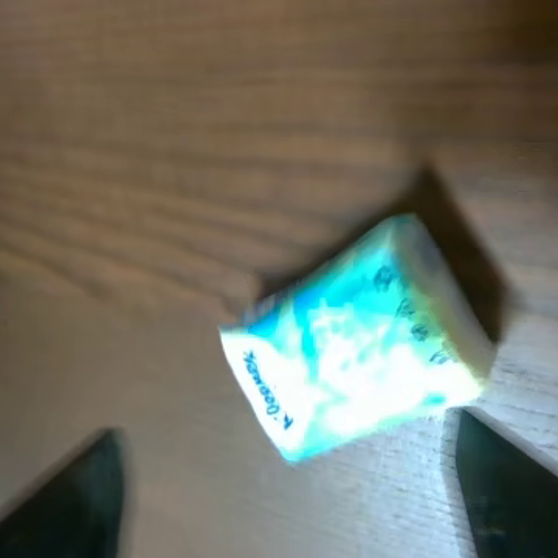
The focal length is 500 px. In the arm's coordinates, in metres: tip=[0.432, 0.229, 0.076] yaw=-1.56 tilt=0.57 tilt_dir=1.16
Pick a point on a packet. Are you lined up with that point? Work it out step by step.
Packet: pixel (360, 351)
Going straight down, the gripper lands at: (367, 372)
Offset right in the image ≈ -0.003 m
Offset up in the image ≈ 0.005 m
Image right, in the arm's axes = (cos(yaw), sin(yaw)) = (cos(-1.56), sin(-1.56)) = (0.011, -1.000)
Image up, in the arm's axes = (-sin(yaw), cos(yaw)) = (1.000, 0.011)
Move = offset right * image right + offset up * image up = -0.003 * (0.011, -1.000) + 0.005 * (1.000, 0.011) = (0.005, 0.003) m
New position = tip + move = (0.432, 0.229) + (0.005, 0.003) = (0.437, 0.232) m
Length of the move = sqrt(0.005^2 + 0.003^2) = 0.006 m
Lined up (within 0.02 m)? 0.006 < 0.02, so yes
